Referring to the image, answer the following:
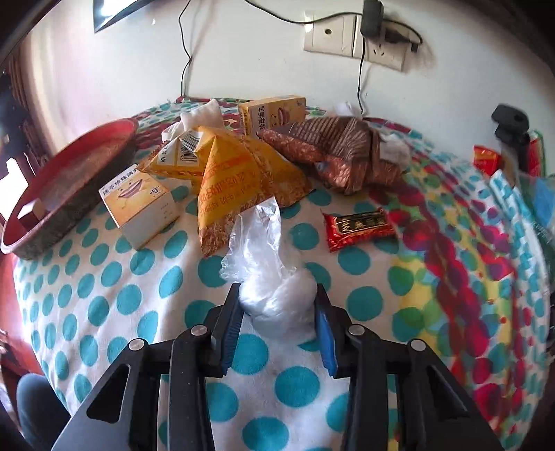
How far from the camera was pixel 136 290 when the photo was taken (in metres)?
0.126

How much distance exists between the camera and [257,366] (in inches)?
3.96

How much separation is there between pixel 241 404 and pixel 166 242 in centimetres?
12.8

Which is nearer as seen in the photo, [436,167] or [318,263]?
[318,263]

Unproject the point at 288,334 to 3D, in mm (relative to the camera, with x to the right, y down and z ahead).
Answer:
(6, 52, 104)

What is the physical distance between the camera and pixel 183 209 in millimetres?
174

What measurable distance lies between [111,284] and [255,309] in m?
0.123

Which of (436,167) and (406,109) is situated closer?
(436,167)

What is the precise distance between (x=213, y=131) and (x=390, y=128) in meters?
0.320

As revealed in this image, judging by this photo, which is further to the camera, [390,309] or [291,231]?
[291,231]

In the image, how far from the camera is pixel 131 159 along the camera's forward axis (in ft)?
0.776

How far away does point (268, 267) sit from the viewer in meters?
0.104

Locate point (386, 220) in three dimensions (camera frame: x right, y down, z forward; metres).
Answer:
(0.082, -0.011, 0.145)

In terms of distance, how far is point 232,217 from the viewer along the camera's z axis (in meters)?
0.138

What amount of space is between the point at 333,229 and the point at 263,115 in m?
0.166

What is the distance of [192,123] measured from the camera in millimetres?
197

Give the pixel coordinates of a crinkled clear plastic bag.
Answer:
(274, 288)

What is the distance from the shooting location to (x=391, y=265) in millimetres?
139
